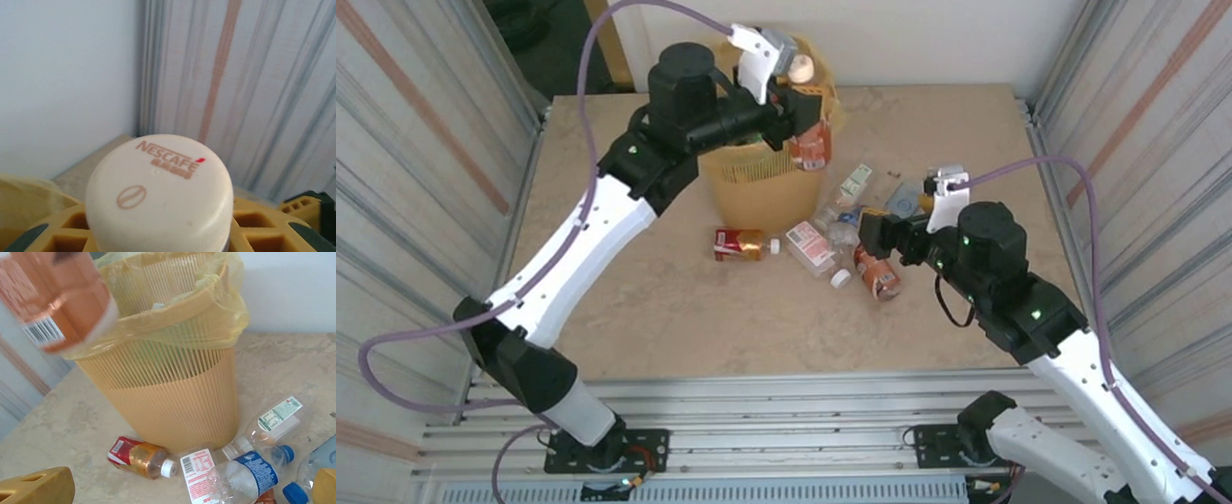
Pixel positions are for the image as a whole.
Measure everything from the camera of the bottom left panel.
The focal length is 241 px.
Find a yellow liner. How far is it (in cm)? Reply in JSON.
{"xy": [180, 302], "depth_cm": 23.3}
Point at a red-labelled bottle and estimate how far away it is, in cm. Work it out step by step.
Location: (136, 456)
Edges: (111, 448), (175, 469)
Span in pixels = sqrt((175 - 111)^2 + (469 - 448)^2) = 67 px
Actual span ≈ 12.6 cm
Depth = focal length * actual span / span in pixels = 241 * 12.6 / 67 = 45.3 cm
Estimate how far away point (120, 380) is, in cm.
31.7
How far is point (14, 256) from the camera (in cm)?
11.8
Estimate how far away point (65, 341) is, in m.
0.142
